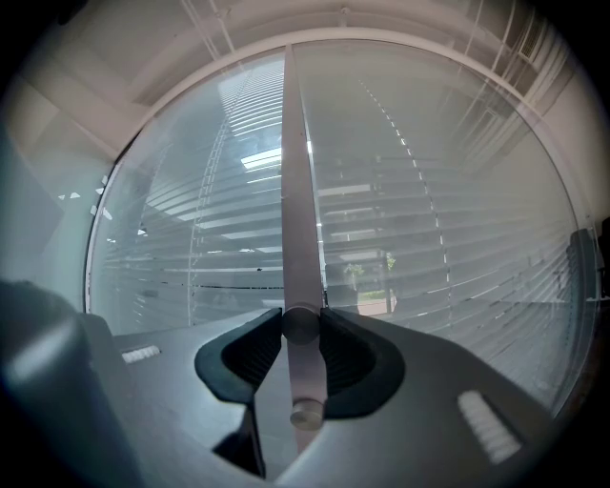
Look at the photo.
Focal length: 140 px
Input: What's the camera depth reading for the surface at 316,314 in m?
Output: From the viewpoint of this photo, the surface at 316,314 is 0.100 m away.
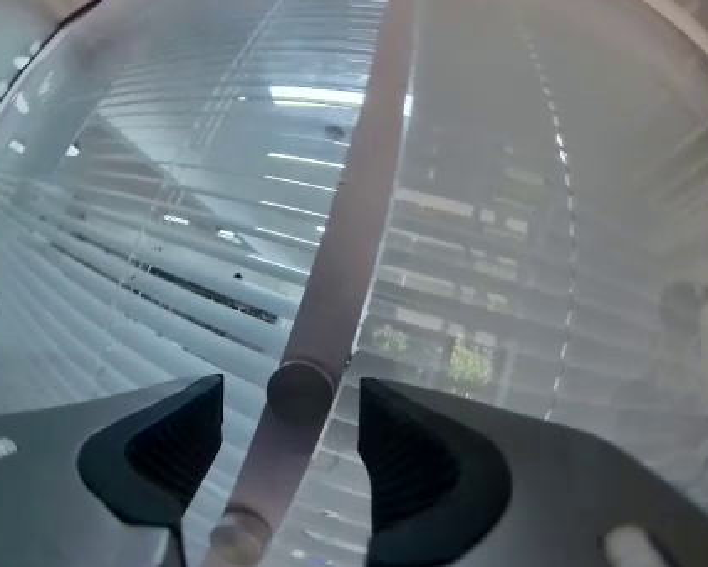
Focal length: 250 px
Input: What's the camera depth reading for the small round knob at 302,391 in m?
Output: From the viewpoint of this photo, the small round knob at 302,391 is 0.109 m away.
